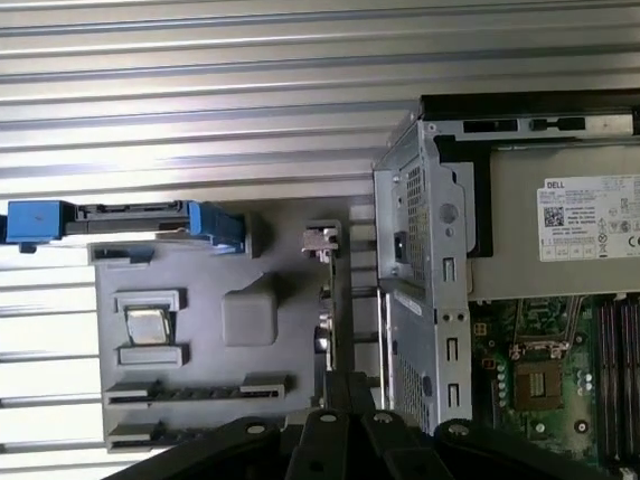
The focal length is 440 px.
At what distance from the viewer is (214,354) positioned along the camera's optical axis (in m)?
0.37

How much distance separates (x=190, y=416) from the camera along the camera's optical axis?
1.206ft

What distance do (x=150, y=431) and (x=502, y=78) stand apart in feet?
1.37

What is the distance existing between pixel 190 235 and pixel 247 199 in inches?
5.68

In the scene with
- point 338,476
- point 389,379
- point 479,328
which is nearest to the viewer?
point 338,476

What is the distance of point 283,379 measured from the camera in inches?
14.17

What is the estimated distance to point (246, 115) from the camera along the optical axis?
14.87 inches

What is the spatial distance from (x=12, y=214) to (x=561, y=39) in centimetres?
42.7

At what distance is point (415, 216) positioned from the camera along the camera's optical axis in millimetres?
294

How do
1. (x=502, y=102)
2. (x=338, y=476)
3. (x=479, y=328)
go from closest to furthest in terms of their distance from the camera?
(x=338, y=476) < (x=502, y=102) < (x=479, y=328)

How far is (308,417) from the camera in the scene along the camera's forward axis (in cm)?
11.5

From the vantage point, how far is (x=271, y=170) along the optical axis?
378mm

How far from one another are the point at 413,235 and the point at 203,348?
0.20 metres

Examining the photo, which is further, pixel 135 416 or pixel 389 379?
pixel 135 416

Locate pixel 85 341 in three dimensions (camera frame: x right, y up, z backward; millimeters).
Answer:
(-202, -88, -374)

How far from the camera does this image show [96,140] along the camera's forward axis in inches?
14.76

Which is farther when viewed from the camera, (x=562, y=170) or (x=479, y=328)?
(x=479, y=328)

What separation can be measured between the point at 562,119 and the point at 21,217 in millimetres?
270

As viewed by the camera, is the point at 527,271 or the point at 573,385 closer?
the point at 527,271

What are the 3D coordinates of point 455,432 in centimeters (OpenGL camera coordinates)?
(3.3, -4.7, -10.6)

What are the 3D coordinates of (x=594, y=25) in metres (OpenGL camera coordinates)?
(0.236, 0.185, -0.382)

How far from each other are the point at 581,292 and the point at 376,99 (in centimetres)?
23.0

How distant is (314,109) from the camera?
0.38 metres
